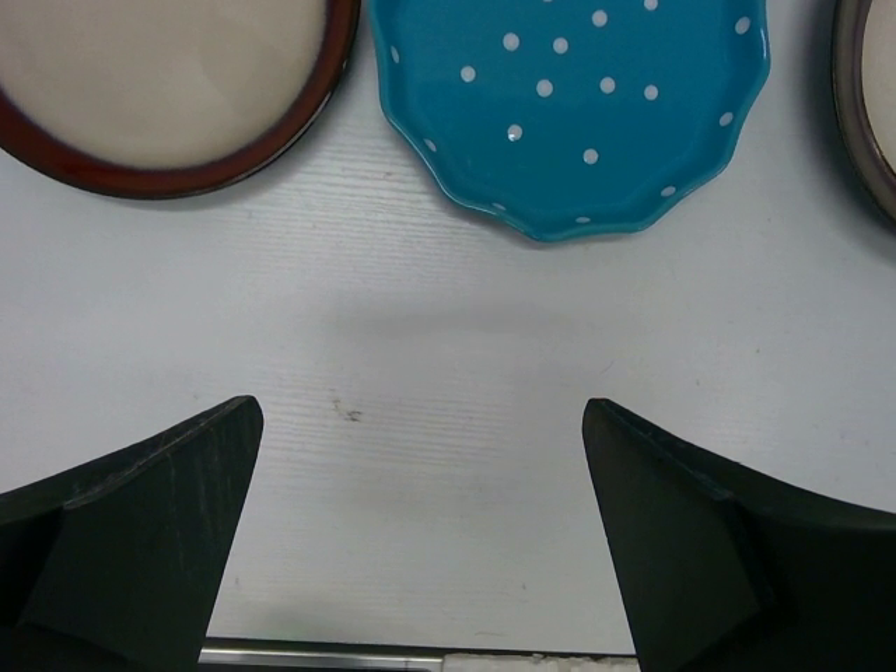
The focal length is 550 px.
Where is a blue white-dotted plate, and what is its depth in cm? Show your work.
Position in the image: (567, 119)
Edges: (391, 120), (742, 120)
Size in the image = 742 − 391 = 351 px
Physical size ≈ 17.5 cm
Distance = focal length × physical size / size in the image = 550 × 17.5 / 351 = 27.4 cm
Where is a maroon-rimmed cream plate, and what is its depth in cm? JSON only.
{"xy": [25, 140], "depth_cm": 25.3}
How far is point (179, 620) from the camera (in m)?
0.104
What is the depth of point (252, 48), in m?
0.261
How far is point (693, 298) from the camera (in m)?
0.303
